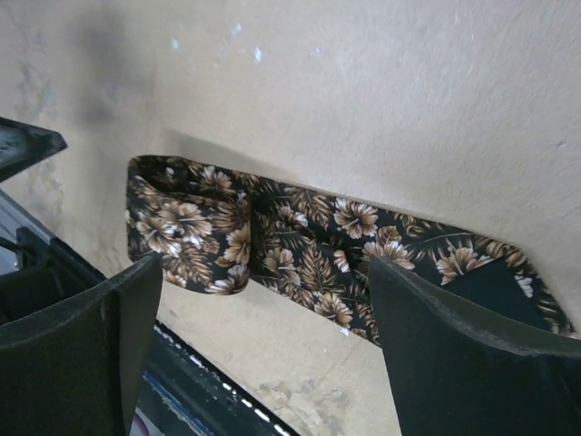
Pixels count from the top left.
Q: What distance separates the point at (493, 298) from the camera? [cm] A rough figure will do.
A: about 17 cm
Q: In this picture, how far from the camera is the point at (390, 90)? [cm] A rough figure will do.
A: about 18 cm
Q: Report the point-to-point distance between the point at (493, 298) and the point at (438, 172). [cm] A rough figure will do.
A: about 6 cm
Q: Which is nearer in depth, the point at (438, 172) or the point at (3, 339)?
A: the point at (3, 339)
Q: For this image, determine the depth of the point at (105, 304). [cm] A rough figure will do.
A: about 10 cm
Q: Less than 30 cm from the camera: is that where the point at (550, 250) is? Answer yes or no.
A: yes
